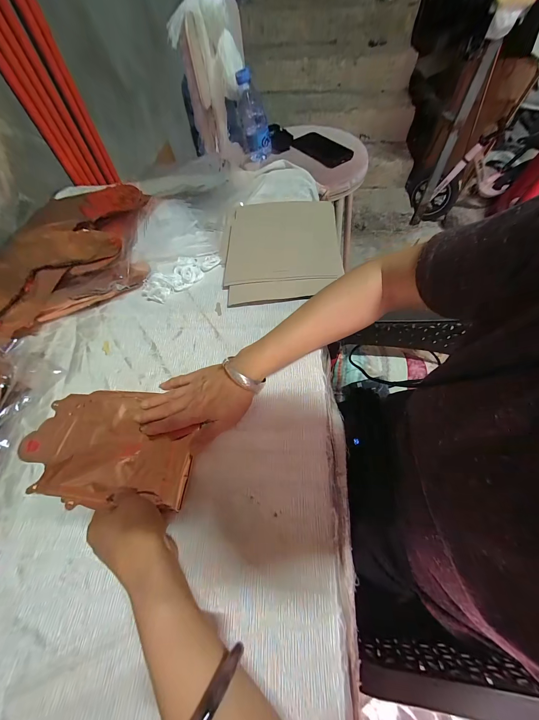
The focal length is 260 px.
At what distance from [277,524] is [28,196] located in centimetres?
81.0

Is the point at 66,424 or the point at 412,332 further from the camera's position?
the point at 412,332

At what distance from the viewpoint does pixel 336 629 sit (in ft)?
0.774

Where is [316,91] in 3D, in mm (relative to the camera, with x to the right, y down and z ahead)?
(275, -1558, 1536)

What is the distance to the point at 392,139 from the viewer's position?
142.0cm

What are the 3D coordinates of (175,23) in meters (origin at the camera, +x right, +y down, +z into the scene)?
(-0.186, -0.666, 0.524)

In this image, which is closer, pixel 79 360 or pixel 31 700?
pixel 31 700

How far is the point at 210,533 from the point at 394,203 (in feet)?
5.960

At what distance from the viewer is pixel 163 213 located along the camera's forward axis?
51.8 centimetres

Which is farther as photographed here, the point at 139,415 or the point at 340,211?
the point at 340,211

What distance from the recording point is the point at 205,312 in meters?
0.442

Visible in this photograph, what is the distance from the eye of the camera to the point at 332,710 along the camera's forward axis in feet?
0.682

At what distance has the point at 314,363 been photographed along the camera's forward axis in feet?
1.213

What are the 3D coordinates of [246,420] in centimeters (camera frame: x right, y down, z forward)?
(-3.0, 7.7, 33.9)

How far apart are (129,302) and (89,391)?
0.168 meters

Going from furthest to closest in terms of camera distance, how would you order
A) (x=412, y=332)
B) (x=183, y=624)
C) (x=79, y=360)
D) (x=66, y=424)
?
(x=412, y=332) → (x=79, y=360) → (x=66, y=424) → (x=183, y=624)

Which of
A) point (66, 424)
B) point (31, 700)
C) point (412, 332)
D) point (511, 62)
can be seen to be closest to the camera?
point (31, 700)

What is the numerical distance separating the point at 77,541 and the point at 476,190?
7.582ft

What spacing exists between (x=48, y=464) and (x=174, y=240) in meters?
0.410

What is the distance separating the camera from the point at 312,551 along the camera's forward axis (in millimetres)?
265

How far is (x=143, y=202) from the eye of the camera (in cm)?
57.7

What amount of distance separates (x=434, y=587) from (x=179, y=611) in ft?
1.062

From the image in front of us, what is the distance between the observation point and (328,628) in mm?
235
